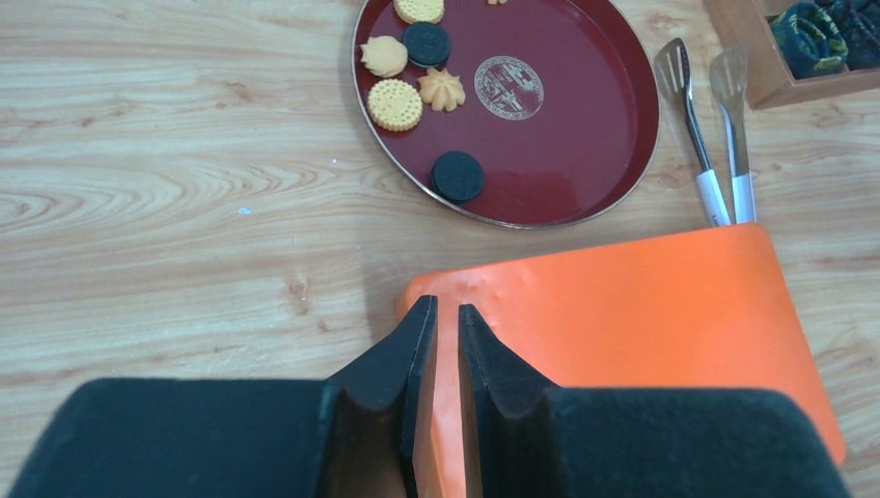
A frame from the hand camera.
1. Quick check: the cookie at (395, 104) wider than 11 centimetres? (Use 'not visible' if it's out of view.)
No
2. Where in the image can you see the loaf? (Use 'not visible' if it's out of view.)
not visible
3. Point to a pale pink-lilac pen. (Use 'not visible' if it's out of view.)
not visible
